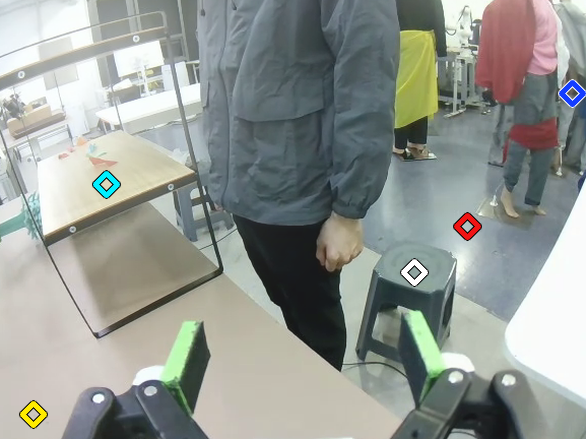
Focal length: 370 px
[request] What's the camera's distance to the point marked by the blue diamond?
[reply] Approximately 207.0 cm.
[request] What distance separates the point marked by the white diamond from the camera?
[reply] Looks like 115.6 cm.
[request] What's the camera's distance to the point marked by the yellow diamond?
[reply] The depth is 31.0 cm.
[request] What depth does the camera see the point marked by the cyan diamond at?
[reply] 44.7 cm.
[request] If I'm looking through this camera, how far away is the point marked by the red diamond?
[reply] That's 200.0 cm.
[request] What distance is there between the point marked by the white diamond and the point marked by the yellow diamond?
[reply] The distance is about 110.6 cm.
